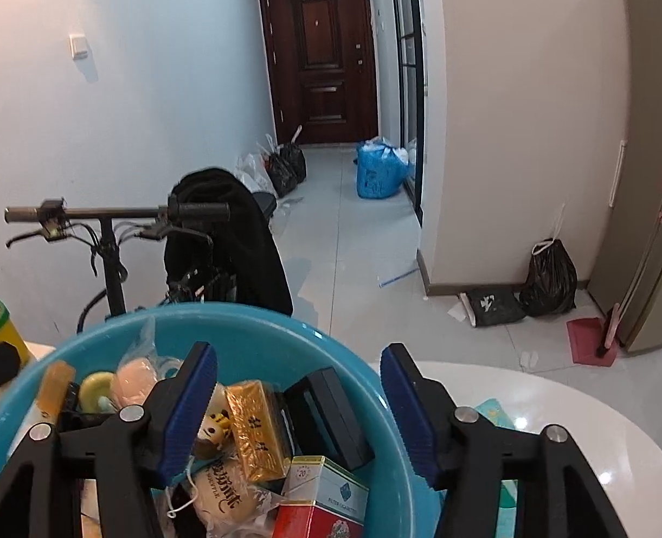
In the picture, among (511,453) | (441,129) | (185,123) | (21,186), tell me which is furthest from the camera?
(185,123)

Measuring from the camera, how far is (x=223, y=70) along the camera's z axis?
2014mm

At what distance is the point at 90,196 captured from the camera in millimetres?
916

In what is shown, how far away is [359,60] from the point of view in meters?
3.10

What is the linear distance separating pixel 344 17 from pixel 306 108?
1.17 meters

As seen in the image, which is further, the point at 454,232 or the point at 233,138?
the point at 233,138

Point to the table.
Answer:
(596, 443)

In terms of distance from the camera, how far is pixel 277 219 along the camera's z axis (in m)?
2.26

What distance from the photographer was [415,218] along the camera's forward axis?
84.81 inches

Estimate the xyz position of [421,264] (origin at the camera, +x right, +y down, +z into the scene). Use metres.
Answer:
(0.463, -0.020, 1.674)

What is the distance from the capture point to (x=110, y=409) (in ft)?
0.65

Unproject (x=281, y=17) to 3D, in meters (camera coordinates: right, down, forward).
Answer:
(-0.461, -2.712, 2.827)

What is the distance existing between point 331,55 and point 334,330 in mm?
3076

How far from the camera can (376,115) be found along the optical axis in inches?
136.38

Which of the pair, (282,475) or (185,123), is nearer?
(282,475)

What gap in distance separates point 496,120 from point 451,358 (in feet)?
3.02

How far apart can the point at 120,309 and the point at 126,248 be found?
670mm

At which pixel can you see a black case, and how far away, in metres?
[330,416], 0.184 metres

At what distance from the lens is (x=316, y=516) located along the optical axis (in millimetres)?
134

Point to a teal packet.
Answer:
[493, 416]

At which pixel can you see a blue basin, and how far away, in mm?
(270, 329), 258 mm

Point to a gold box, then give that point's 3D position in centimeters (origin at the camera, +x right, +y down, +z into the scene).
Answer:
(257, 432), at (-3.5, 8.2, 14.9)
